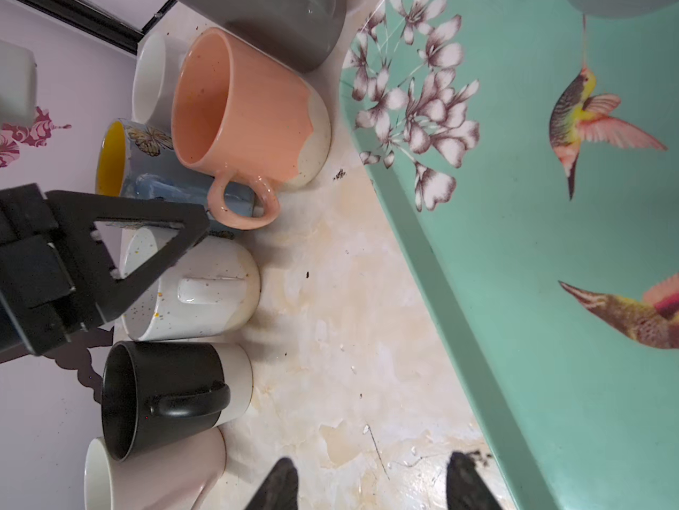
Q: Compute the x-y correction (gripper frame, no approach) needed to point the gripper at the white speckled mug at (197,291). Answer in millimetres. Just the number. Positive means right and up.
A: [-129, -53]
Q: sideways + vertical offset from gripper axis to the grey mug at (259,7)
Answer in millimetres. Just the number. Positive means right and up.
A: [-73, 126]
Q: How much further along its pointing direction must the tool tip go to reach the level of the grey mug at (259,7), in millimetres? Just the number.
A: 242
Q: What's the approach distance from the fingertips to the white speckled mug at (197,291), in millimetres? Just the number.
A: 181
